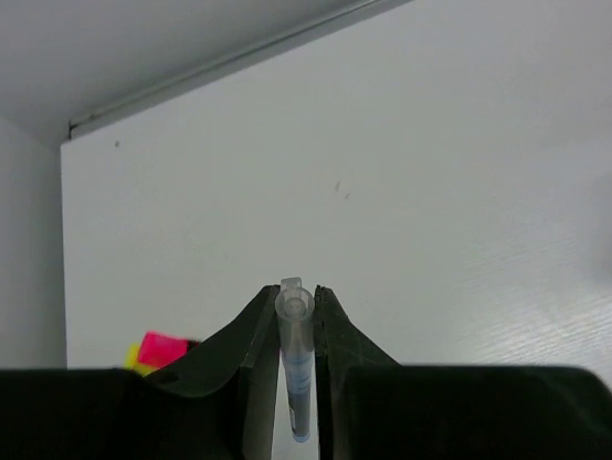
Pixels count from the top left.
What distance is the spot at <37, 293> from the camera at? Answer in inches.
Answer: 23.1 in.
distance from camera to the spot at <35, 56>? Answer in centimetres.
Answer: 57.3 cm.
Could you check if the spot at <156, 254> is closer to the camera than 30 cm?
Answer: Nope.
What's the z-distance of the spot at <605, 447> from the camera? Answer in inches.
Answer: 1.1 in.
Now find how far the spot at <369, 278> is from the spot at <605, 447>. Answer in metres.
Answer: 0.404 m.
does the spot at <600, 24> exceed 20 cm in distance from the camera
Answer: Yep.
